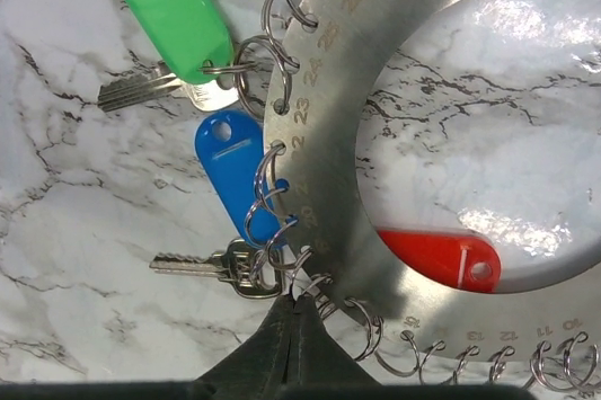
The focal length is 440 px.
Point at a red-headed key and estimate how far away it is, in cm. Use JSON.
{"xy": [441, 257], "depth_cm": 14.3}
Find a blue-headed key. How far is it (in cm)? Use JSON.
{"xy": [231, 160], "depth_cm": 14.1}
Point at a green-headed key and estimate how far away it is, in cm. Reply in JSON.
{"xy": [175, 20], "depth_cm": 12.7}
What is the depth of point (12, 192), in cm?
17.2
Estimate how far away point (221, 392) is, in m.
0.071
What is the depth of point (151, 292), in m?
0.179
